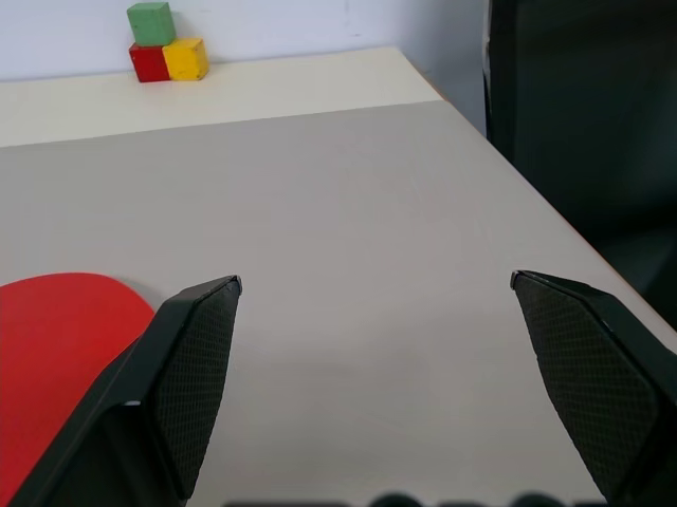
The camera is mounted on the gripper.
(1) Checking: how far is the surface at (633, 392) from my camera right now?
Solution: around 6.2 centimetres
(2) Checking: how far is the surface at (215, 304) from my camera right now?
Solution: around 8.5 centimetres
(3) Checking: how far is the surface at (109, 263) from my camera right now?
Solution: around 25.6 centimetres
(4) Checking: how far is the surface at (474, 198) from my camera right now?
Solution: around 29.6 centimetres
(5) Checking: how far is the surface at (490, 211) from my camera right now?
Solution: around 28.2 centimetres
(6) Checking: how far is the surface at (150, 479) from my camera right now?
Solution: around 6.4 centimetres
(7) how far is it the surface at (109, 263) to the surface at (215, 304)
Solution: around 20.6 centimetres
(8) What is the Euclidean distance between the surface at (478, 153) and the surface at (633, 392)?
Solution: around 31.8 centimetres
